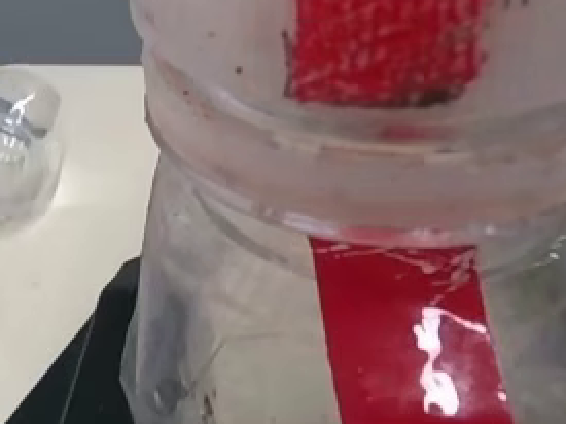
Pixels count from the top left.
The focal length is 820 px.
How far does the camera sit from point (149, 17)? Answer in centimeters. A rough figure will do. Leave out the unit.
6
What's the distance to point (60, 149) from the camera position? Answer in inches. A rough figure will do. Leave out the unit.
20
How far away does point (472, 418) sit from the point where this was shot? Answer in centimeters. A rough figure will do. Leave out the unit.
6
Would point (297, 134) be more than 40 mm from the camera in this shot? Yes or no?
yes
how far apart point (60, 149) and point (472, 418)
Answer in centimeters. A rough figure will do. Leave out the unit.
47
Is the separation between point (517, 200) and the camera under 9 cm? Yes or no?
yes
